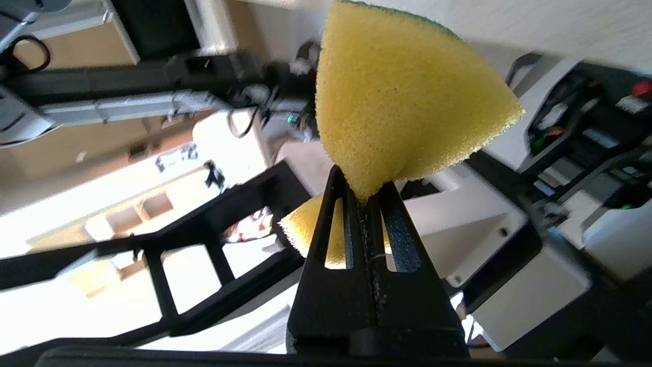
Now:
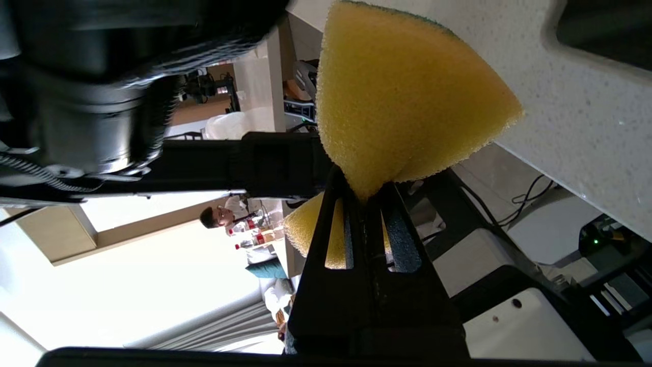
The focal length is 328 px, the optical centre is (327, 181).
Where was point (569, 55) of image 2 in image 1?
out of view
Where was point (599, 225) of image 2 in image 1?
[537, 125]
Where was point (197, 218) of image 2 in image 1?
hidden
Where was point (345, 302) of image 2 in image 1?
on the gripper
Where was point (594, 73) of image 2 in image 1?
out of view
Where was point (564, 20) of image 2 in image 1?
out of view
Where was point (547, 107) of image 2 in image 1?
out of view
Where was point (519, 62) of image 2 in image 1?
out of view
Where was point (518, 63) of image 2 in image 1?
out of view
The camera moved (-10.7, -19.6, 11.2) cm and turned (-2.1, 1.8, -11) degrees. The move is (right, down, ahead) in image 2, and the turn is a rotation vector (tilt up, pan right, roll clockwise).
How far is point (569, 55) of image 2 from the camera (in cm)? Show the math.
Same point in image 1: out of view, so can't triangulate
Estimated depth ≈ 25.0 cm
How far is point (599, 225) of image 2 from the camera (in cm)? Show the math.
Same point in image 1: (537, 125)
Lens distortion: small
Without the rotation = (537, 125) rotated by (2.1, -1.8, 11) degrees = (532, 153)
Disparity in y = 153 - 225 = -72 px
Pixels from centre = 153 - 181 = -28 px
Depth = (focal length * move down - pixels from centre * move ahead) / disparity = (328 * (-19.6) - (-28) * 11.2) / (-72) = (-6428.8 - (-313.6)) / (-72) = -6115.2 / (-72) = 84.9 cm
